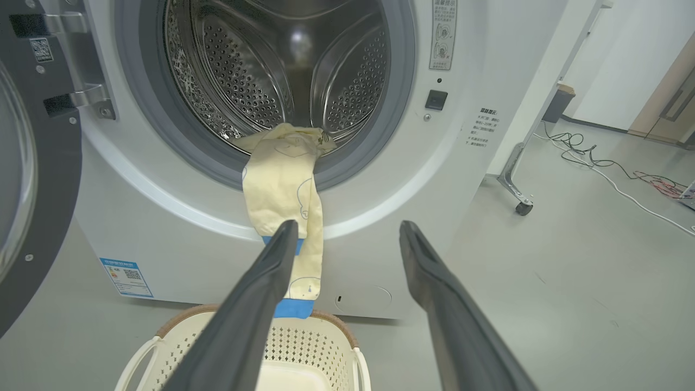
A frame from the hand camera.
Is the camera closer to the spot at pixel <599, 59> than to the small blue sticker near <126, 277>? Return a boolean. false
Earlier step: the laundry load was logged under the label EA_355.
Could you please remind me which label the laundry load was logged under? The laundry load was logged under the label EA_355.
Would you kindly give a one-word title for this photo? Laundry
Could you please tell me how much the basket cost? I can't tell its price.
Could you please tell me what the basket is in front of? The basket is in front of the washing machine.
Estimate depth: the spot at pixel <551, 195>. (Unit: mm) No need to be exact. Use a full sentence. The spot at pixel <551, 195> sits 1214 mm from the camera.
